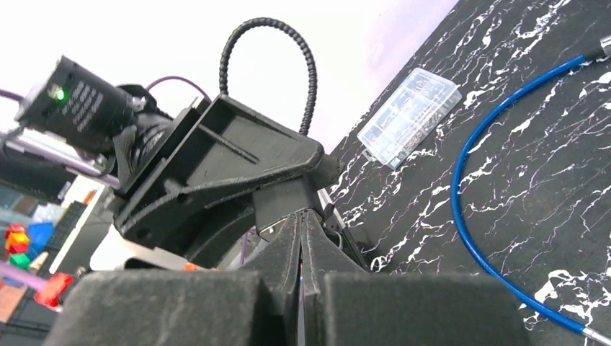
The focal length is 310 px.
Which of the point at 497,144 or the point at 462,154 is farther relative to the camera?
the point at 462,154

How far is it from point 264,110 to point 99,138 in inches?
23.95

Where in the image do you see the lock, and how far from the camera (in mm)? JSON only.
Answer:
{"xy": [288, 195], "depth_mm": 155}

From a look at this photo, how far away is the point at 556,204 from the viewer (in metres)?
0.399

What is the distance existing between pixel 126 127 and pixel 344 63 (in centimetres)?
65.8

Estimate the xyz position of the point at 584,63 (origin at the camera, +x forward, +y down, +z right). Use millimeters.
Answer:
(453, -166, 408)

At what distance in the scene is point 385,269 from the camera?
0.555 m

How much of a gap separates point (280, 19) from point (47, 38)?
47.6cm

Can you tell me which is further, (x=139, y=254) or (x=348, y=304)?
(x=139, y=254)

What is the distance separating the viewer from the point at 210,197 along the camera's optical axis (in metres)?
0.172

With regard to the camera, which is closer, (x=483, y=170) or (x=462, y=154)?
(x=483, y=170)

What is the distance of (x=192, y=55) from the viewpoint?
0.701 meters

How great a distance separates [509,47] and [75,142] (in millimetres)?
675

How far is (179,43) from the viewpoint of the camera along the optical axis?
2.237 ft

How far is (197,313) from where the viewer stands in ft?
0.102

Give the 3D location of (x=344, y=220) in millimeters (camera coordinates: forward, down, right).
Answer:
(702, 98, 85)

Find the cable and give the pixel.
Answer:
(293, 33)

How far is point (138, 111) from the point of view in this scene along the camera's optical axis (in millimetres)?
241

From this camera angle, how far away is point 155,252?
0.698 feet
